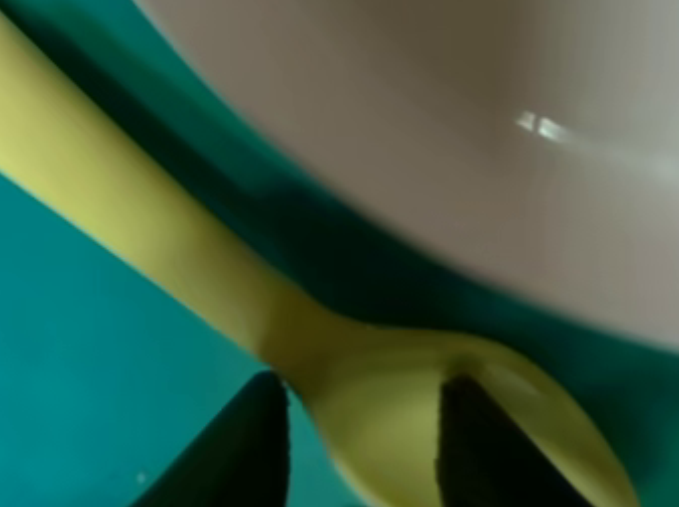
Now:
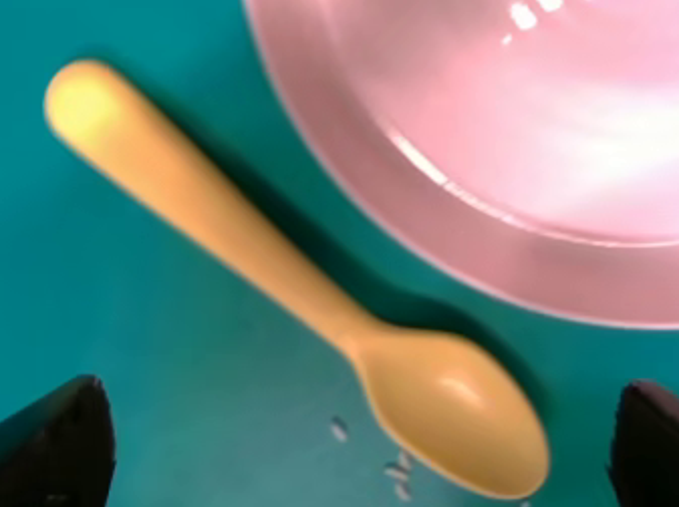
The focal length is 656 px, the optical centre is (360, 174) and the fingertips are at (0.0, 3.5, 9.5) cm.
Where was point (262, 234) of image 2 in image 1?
[106, 153]
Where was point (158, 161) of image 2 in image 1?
out of view
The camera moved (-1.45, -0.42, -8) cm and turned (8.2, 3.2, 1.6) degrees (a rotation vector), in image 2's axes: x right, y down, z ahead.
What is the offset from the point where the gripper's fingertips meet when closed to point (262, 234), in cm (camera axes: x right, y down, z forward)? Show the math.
Same point in image 1: (106, 153)
Lens distortion: small
Without the rotation = (106, 153) rotated by (-8.2, -3.2, -1.6) degrees = (62, 256)
Parallax in x = 62 - 262 = -200 px
Pixels from centre = 62 - 360 = -298 px
Depth = (focal length * move right - pixels from centre * move ahead) / parallax = (656 * (-1.45) - (-298) * (-8)) / (-200) = (-951.2 - 2384) / (-200) = -3335.2 / (-200) = 16.7 cm
Right of the camera = (x - centre x) * depth / focal length = (262 - 360) * 16.7 / 656 = -2.5 cm
Down from the camera = (y - centre y) * depth / focal length = (234 - 174) * 16.7 / 656 = 1.5 cm
Offset = (right, down, depth) - fingertips = (-2.5, 1.5, 16.7) - (0.0, 3.5, 9.5) = (-2.5, -2.0, 7.2) cm
If I closed now, would that point be between the fingertips? no
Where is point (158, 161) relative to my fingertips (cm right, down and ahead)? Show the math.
Same point in image 1: out of view, so can't triangulate
Estimated depth ≈ 16.5 cm
Right of the camera = (x - centre x) * depth / focal length = (158 - 360) * 16.5 / 656 = -5.1 cm
Down from the camera = (y - centre y) * depth / focal length = (161 - 174) * 16.5 / 656 = -0.3 cm
Offset = (right, down, depth) - fingertips = (-5.1, -0.3, 16.5) - (0.0, 3.5, 9.5) = (-5.1, -3.8, 7.0) cm
If I closed now, would that point be between the fingertips? no
